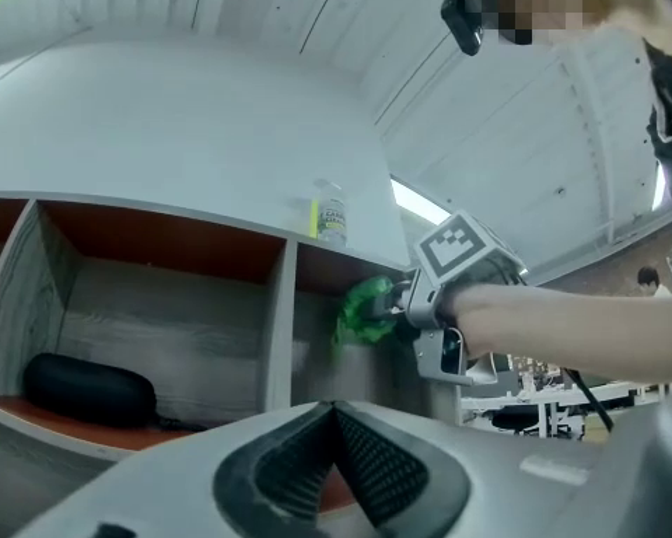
### distance from camera to point x=417, y=175?
1: 4218 millimeters
2: 1945 millimeters
2

### distance from camera to point x=347, y=446?
1: 160 millimeters
2: 83 millimeters
2

### distance from camera to point x=193, y=378?
1: 446 millimeters
2: 214 millimeters
3: 103 millimeters
2

